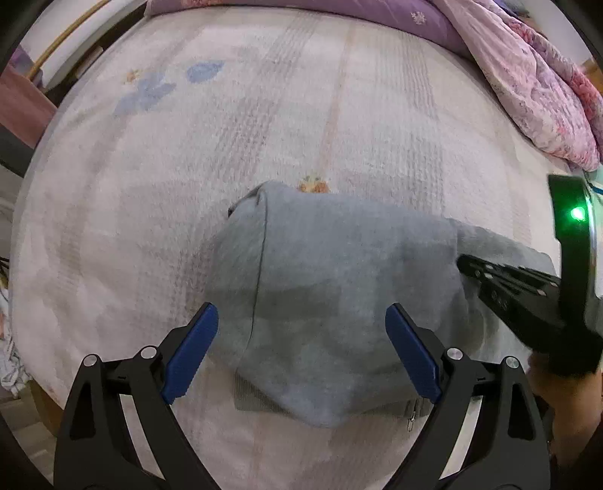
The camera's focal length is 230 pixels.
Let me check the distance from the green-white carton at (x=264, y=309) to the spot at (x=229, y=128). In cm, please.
no green-white carton in this image

At which pixel can you see the white bed cover, and how far away, in cm?
(x=264, y=113), 25 cm

What's the camera depth reading for the spot at (x=156, y=225), in cm?
around 22 cm

camera to the spot at (x=200, y=408) distance pls
In cm, please.
around 19 cm

